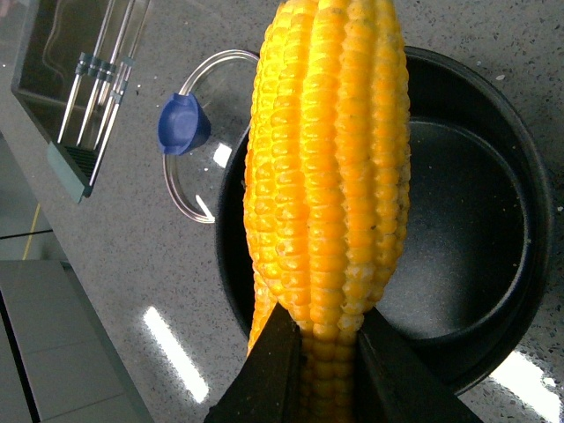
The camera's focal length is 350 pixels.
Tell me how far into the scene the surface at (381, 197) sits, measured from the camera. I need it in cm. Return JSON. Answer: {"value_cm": 7.9}
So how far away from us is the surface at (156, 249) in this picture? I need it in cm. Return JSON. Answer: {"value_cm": 42.1}
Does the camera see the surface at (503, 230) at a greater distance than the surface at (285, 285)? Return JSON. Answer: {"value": true}
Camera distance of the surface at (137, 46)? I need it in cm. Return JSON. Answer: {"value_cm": 49.9}
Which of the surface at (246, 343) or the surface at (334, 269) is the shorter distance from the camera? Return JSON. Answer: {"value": "surface at (334, 269)"}
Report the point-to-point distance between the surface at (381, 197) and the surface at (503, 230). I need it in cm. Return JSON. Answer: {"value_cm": 15.7}
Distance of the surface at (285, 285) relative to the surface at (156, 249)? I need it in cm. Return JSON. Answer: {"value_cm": 37.4}
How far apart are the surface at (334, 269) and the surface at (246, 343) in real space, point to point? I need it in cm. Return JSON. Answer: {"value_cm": 25.9}
